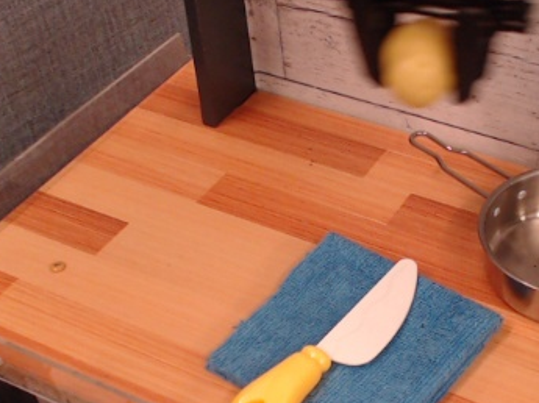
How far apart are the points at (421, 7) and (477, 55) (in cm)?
3.4
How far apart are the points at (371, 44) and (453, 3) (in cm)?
4.5
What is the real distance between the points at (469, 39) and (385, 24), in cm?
4.7
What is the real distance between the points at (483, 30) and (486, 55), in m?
0.034
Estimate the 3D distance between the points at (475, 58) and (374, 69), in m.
0.054
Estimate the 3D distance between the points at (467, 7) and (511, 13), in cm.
1.9
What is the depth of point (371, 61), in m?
0.448
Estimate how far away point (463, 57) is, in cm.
42.3
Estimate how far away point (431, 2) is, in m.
0.422
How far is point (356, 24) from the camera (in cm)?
43.5
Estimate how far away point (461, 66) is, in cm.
42.8
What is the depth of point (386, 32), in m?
0.445
